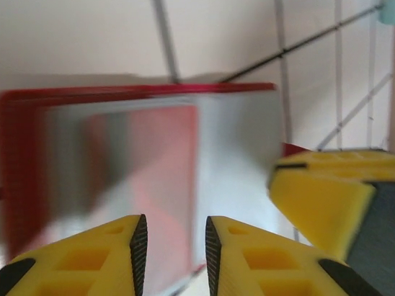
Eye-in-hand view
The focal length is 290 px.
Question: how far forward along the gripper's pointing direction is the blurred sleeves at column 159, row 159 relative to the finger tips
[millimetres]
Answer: Estimated 33mm.

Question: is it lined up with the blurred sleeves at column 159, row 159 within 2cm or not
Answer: Yes.

